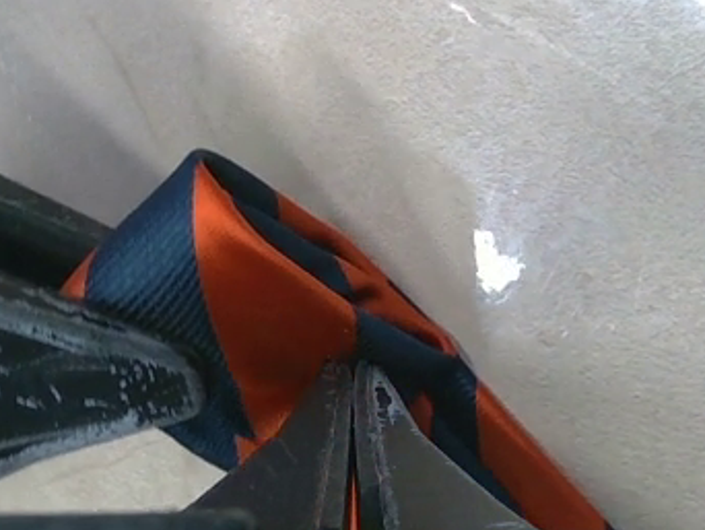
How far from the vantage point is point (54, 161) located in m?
0.20

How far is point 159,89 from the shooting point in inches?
7.26

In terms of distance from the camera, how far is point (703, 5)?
5.09 inches

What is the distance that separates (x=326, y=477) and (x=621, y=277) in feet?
0.23

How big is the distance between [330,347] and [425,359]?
18mm

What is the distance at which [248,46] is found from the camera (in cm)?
17.2

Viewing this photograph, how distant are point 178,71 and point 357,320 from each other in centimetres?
8.0

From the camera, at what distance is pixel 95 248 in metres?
0.13

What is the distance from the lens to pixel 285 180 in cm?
17.0

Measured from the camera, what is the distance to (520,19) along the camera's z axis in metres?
0.14

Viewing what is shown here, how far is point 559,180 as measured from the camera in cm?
14.3

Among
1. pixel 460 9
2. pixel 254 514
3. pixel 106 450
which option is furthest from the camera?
pixel 106 450

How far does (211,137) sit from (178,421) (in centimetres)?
6.9

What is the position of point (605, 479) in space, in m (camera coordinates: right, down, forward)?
(0.045, 0.038, 0.142)

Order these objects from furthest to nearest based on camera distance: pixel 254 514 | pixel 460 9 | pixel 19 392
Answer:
pixel 460 9, pixel 19 392, pixel 254 514

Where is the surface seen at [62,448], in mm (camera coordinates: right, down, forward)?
(-47, 30, 131)

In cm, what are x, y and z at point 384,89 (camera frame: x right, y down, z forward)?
(0.6, -3.4, 15.8)

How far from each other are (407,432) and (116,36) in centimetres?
12.8

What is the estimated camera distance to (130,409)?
130 mm

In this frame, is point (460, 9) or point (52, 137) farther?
point (52, 137)

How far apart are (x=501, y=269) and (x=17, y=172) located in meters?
0.13

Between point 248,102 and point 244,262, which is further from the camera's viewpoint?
point 248,102

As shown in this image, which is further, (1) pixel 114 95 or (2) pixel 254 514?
(1) pixel 114 95
